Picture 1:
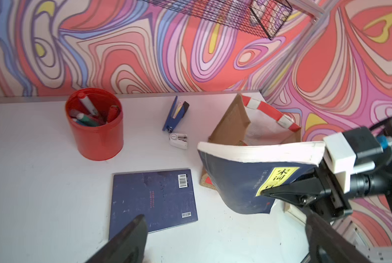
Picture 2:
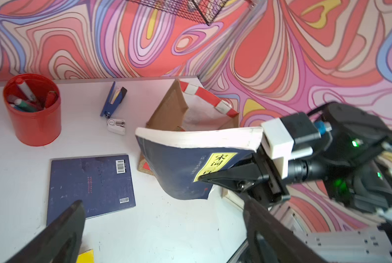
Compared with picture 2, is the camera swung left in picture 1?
yes
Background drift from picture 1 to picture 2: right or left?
left
